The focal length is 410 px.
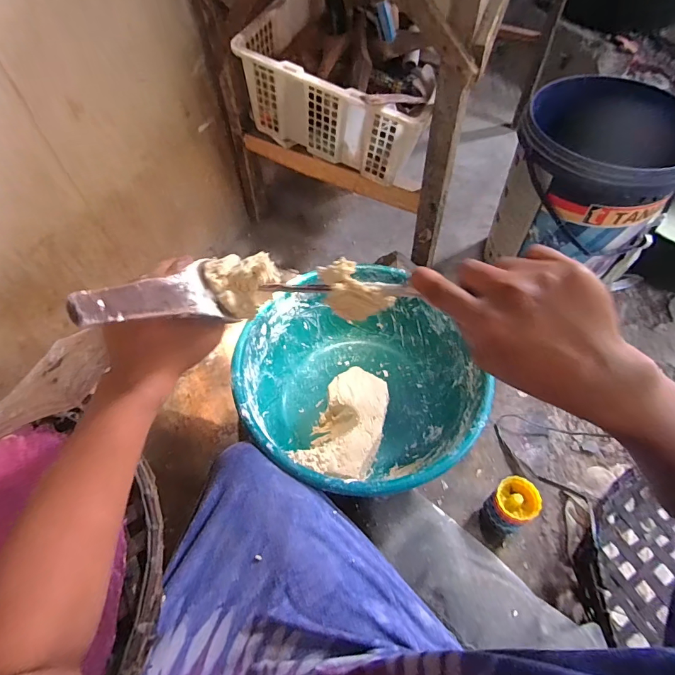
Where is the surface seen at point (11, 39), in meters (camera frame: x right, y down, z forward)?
(-0.428, -0.392, 0.538)

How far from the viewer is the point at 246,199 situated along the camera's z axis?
3.514 ft

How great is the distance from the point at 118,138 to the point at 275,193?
48.6 centimetres

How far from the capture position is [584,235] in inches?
30.63

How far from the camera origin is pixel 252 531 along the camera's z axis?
0.548 meters

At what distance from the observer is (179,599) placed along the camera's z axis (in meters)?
0.517

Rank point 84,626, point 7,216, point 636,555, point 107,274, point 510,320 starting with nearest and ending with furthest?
point 510,320 → point 84,626 → point 7,216 → point 636,555 → point 107,274

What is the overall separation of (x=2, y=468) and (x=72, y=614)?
30.6cm

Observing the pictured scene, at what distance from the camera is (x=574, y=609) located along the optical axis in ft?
2.109

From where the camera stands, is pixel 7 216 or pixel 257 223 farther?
pixel 257 223

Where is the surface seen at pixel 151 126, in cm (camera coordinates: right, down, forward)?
(-34.6, -39.3, 76.2)

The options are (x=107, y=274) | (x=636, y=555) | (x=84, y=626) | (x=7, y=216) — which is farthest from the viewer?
(x=107, y=274)

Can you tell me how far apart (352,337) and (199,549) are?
53.2 centimetres

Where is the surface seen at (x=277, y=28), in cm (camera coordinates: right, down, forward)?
(-11.2, -58.1, 77.1)

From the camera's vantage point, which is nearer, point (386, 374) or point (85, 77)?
point (85, 77)

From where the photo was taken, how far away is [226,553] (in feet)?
1.769

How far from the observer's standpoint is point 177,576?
1.729 feet

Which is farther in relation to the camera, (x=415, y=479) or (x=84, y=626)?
(x=415, y=479)

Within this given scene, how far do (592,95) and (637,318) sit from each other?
523mm

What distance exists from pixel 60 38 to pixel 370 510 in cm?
85.7

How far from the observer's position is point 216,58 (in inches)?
31.22

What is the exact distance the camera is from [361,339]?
933 mm

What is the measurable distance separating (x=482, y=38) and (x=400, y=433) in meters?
0.656
